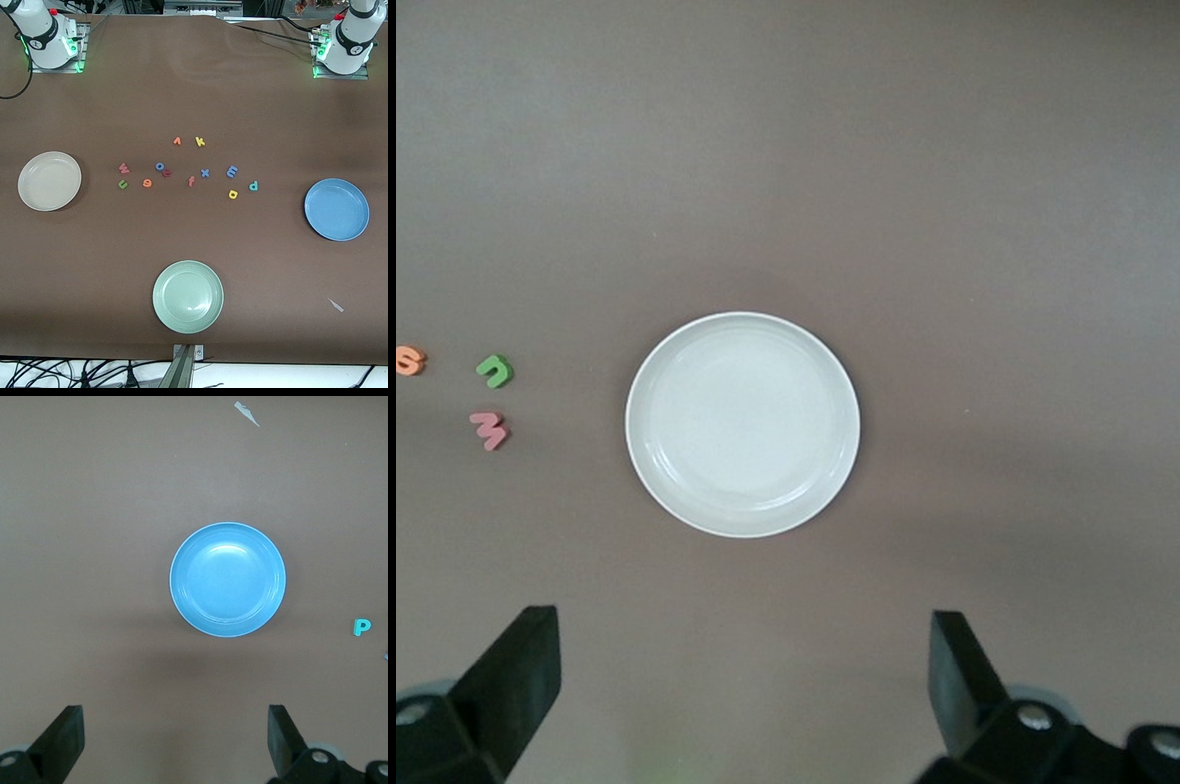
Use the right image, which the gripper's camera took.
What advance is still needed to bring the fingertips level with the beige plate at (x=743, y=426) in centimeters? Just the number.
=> 39.7
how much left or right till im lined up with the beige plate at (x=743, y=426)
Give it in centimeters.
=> left 2.9
